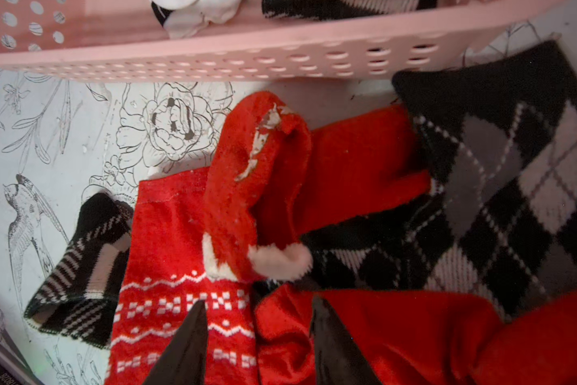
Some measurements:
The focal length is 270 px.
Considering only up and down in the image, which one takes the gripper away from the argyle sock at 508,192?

down

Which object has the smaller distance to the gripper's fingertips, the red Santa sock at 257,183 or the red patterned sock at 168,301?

the red Santa sock

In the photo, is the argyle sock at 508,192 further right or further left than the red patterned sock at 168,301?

right

